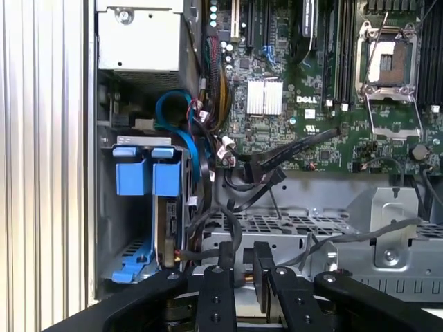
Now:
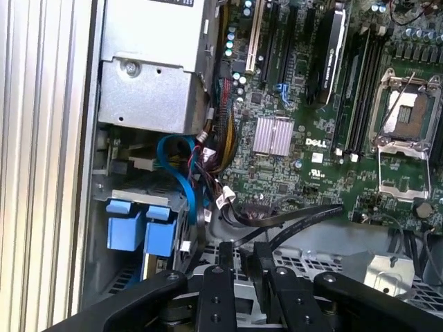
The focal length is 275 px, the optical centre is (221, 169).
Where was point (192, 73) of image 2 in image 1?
[180, 14]
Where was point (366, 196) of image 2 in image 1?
[362, 145]
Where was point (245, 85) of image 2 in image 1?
[232, 53]
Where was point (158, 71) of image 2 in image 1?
[150, 16]
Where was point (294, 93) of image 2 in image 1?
[279, 55]
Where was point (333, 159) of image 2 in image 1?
[325, 113]
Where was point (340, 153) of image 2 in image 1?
[330, 104]
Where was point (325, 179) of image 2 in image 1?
[320, 133]
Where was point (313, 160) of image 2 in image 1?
[306, 117]
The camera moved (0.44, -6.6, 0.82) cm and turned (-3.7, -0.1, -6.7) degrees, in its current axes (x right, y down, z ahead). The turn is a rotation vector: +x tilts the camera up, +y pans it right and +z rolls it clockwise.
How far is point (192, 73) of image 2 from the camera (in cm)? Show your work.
Match in image 1: (180, 14)
Lens distortion: small
With the camera's turn undone = (180, 14) rotated by (3.7, 0.1, 6.7) degrees = (199, -14)
Disparity in y = -14 - 73 = -87 px
Pixels from centre = -14 - 169 = -183 px
Depth = (focal length · move down - pixels from centre · move ahead) / disparity = (275 · (-6.6) - (-183) · 0.82) / (-87) = (-1815 - (-150.06)) / (-87) = -1664.94 / (-87) = 19.1 cm
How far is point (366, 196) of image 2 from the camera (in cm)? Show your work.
Match in image 1: (362, 145)
Lens distortion: small
With the camera's turn undone = (362, 145) rotated by (3.7, 0.1, 6.7) degrees = (366, 144)
Disparity in y = 144 - 196 = -52 px
Pixels from centre = 144 - 169 = -25 px
Depth = (focal length · move down - pixels from centre · move ahead) / disparity = (275 · (-6.6) - (-25) · 0.82) / (-52) = (-1815 - (-20.5)) / (-52) = -1794.5 / (-52) = 34.5 cm
